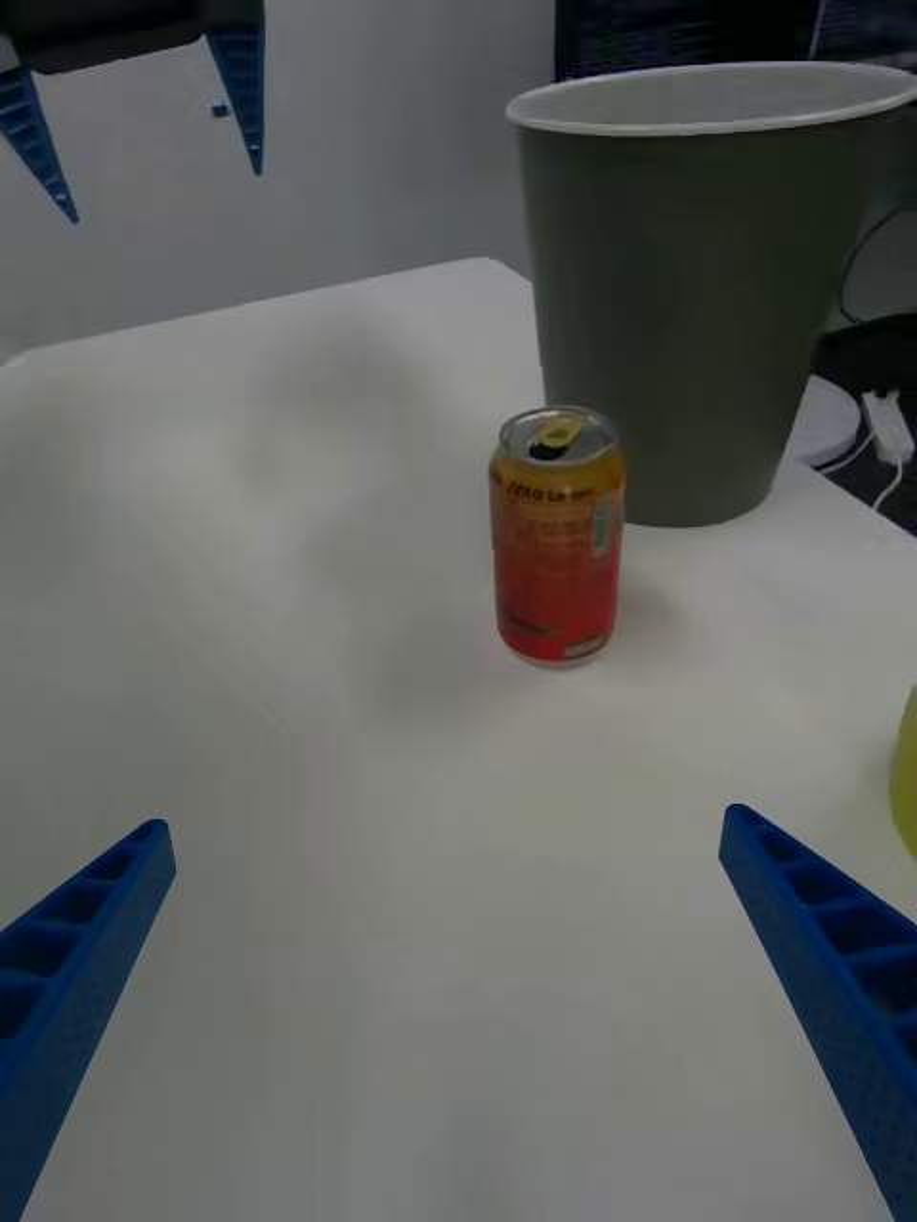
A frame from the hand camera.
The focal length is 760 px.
What would you say the width of the can is? (in inches)
=> 2.4
Give me the direct distance from the gray bin @ x=688, y=264 to the can @ x=554, y=493. (in inches)
=> 6.0
How long would the can be if I held it up to a ruler? (in inches)
=> 5.1
How far is the can from where the picture was taken? (in inches)
=> 13.0
camera to the gray bin distance pls
(in inches)
=> 14.8
